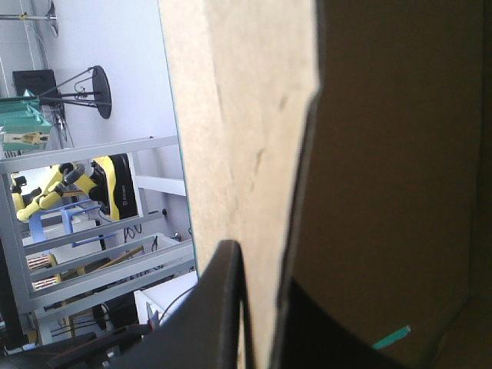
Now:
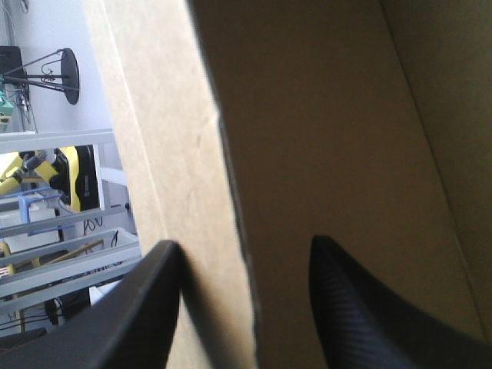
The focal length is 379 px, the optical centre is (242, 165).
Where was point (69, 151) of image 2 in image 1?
[105, 163]
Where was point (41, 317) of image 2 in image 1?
[89, 323]
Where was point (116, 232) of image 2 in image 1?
[155, 237]
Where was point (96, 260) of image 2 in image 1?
[138, 264]
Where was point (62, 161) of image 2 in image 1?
[100, 173]
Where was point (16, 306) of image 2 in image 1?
[66, 312]
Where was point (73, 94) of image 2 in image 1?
[105, 109]
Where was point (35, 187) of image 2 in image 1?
[76, 201]
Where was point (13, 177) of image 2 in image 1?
[55, 191]
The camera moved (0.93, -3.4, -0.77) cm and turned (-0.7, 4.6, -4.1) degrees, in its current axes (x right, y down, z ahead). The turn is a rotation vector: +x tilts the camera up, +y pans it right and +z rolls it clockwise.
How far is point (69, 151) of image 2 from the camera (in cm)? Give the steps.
In image 1: (105, 163)
Lens distortion: small
Without the rotation = (105, 163) rotated by (0.7, -4.6, 4.1) degrees = (70, 147)
Parallax in y = 147 - 151 = -4 px, too small to triangulate
Depth ≈ 321.2 cm
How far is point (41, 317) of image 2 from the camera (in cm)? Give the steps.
In image 1: (89, 323)
Lens distortion: small
Without the rotation = (89, 323) rotated by (0.7, -4.6, 4.1) degrees = (42, 311)
Parallax in y = 311 - 317 = -6 px, too small to triangulate
Depth ≈ 207.0 cm
